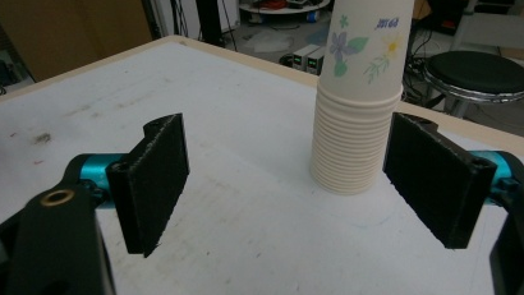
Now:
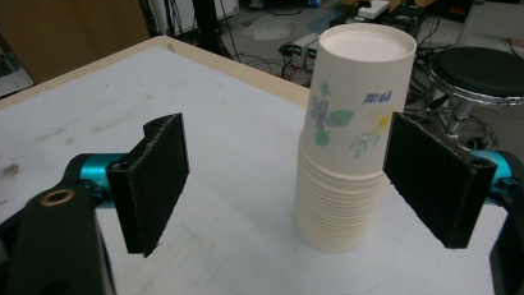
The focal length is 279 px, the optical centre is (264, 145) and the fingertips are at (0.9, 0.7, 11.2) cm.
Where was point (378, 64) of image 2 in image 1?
out of view
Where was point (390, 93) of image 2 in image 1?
[397, 20]
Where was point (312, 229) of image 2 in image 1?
[328, 169]
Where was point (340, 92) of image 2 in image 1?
[357, 21]
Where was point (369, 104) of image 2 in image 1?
[381, 29]
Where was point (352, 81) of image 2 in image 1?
[367, 8]
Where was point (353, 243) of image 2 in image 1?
[366, 184]
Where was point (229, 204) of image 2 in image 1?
[249, 160]
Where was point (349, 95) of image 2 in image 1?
[364, 22]
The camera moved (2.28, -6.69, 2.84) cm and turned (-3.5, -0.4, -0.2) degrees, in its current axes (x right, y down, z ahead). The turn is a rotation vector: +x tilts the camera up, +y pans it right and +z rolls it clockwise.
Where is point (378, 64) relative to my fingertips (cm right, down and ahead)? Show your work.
In image 1: out of view, so can't triangulate
Depth by eye ≈ 14.0 cm
Right of the camera = (x − centre x) × depth / focal length = (378 − 264) × 14.0 / 279 = 5.7 cm
Down from the camera = (y − centre y) × depth / focal length = (64 − 145) × 14.0 / 279 = -4.1 cm
Offset = (right, down, depth) − fingertips = (5.7, -4.1, 14.0) − (0.9, 0.7, 11.2) = (4.8, -4.8, 2.8) cm
Between the fingers? no
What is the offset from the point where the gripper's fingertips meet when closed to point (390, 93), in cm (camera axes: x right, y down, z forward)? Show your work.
In image 1: (397, 20)
Lens distortion: small
Without the rotation = (397, 20) rotated by (3.5, 0.4, 0.2) degrees = (404, -1)
Disparity in y = -1 − 93 = -94 px
Pixels from centre = -1 − 145 = -146 px
Depth = (focal length × move down − pixels from centre × move ahead) / disparity = (279 × (-6.69) − (-146) × 2.84) / (-94) = (-1866.51 − (-414.64)) / (-94) = -1451.87 / (-94) = 15.4 cm
Right of the camera = (x − centre x) × depth / focal length = (390 − 264) × 15.4 / 279 = 7.0 cm
Down from the camera = (y − centre y) × depth / focal length = (93 − 145) × 15.4 / 279 = -2.9 cm
Offset = (right, down, depth) − fingertips = (7.0, -2.9, 15.4) − (0.9, 0.7, 11.2) = (6.1, -3.6, 4.2) cm
Between the fingers? no
